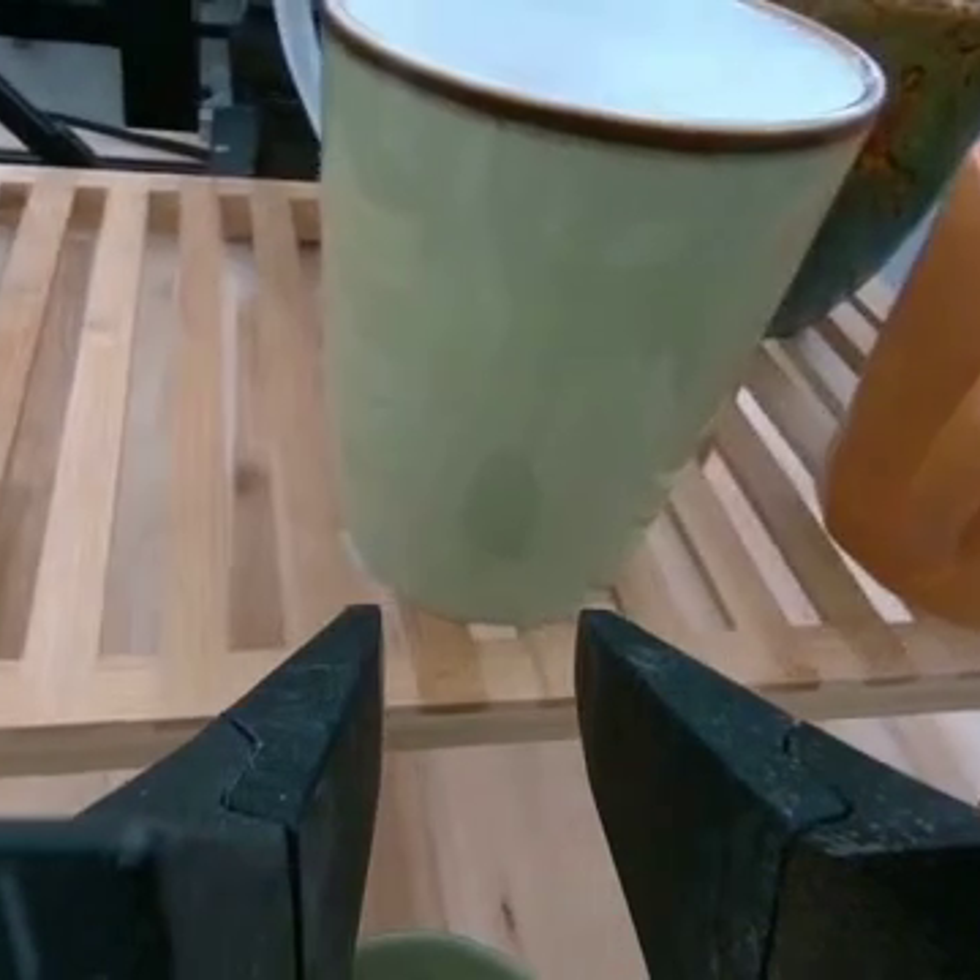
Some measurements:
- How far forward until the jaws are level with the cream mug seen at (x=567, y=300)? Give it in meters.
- About 0.053 m.
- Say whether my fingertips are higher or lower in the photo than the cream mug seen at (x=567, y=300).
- Lower.
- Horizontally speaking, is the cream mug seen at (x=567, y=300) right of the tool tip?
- Yes.
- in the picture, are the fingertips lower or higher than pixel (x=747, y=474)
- Lower.
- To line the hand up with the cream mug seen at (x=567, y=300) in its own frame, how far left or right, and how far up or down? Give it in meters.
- 0.017 m right, 0.035 m up.
